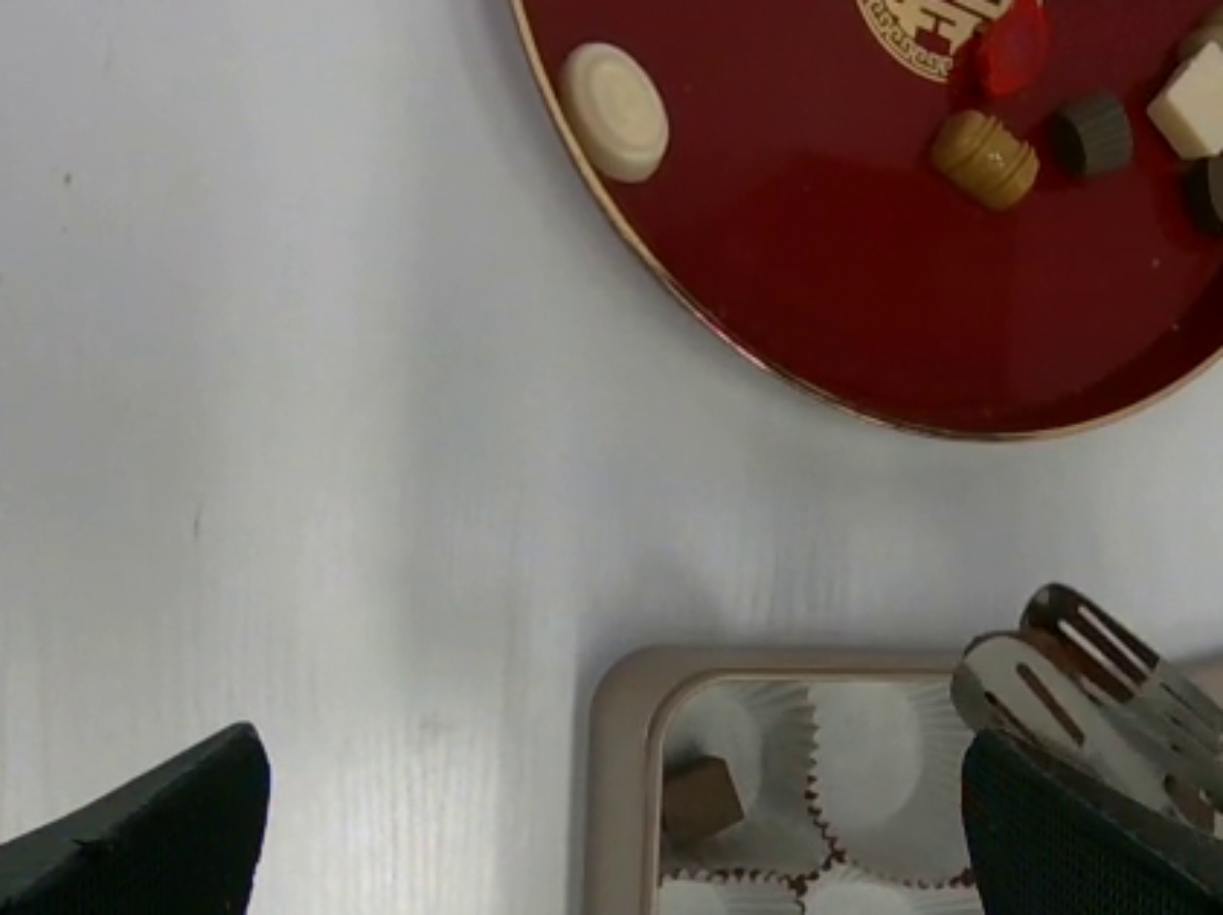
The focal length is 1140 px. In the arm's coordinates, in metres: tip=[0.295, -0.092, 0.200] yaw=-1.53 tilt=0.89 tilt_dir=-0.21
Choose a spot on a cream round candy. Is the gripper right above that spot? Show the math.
Cream round candy: at (608, 91)
Spot straight below the gripper: (428, 669)
Gap right in the picture: about 0.048 m
Gap up in the picture: about 0.160 m
Picture right, in the arm's axes = (cos(yaw), sin(yaw)) = (cos(-1.53), sin(-1.53)) = (0.041, -0.999)
Picture up, in the arm's axes = (-sin(yaw), cos(yaw)) = (0.999, 0.041)
Move = gap right * picture right + gap up * picture up = 0.048 * (0.041, -0.999) + 0.160 * (0.999, 0.041) = (0.162, -0.041) m
Goal = tip + move = (0.295, -0.092) + (0.162, -0.041) = (0.457, -0.133) m
Length of the move = sqrt(0.162^2 + (-0.041)^2) = 0.167 m
Lined up (within 0.02 m)? 0.167 >= 0.02, so no
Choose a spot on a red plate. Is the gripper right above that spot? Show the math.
Red plate: at (794, 39)
Spot straight below the gripper: (428, 669)
Gap right in the picture: about 0.109 m
Gap up in the picture: about 0.189 m
Picture right, in the arm's axes = (cos(yaw), sin(yaw)) = (cos(-1.53), sin(-1.53)) = (0.041, -0.999)
Picture up, in the arm's axes = (-sin(yaw), cos(yaw)) = (0.999, 0.041)
Move = gap right * picture right + gap up * picture up = 0.109 * (0.041, -0.999) + 0.189 * (0.999, 0.041) = (0.193, -0.101) m
Goal = tip + move = (0.295, -0.092) + (0.193, -0.101) = (0.488, -0.193) m
Length of the move = sqrt(0.193^2 + (-0.101)^2) = 0.218 m
Lined up (within 0.02 m)? 0.218 >= 0.02, so no
